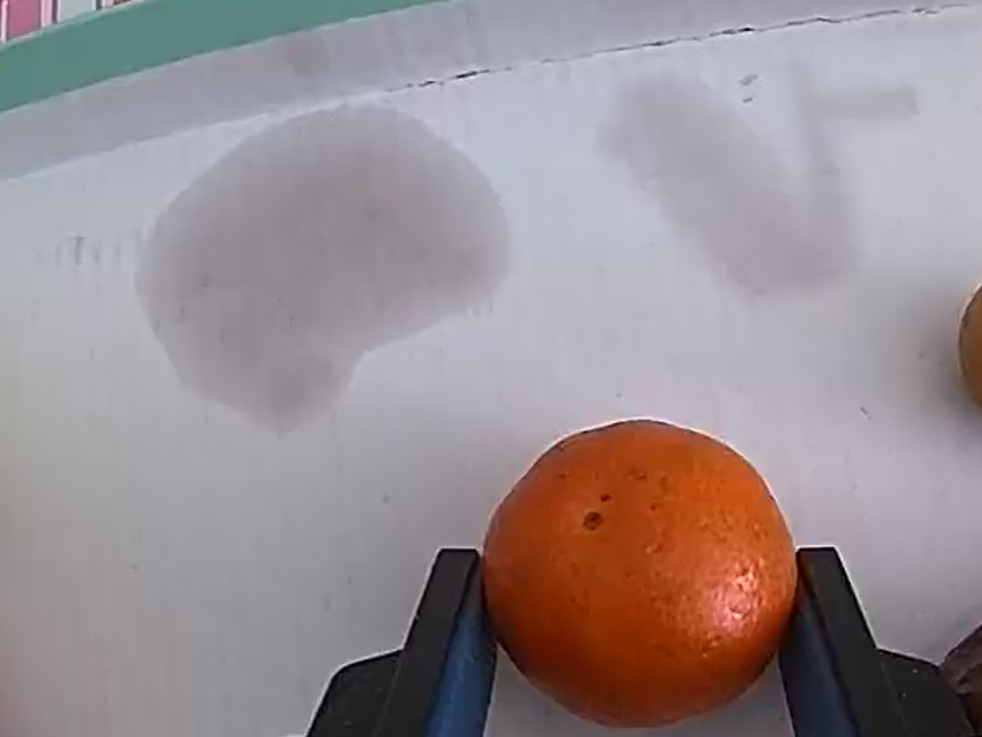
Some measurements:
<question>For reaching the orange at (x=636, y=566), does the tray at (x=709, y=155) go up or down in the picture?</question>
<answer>down</answer>
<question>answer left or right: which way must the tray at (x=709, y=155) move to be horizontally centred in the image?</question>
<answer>left</answer>
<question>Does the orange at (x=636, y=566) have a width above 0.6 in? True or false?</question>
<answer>True</answer>
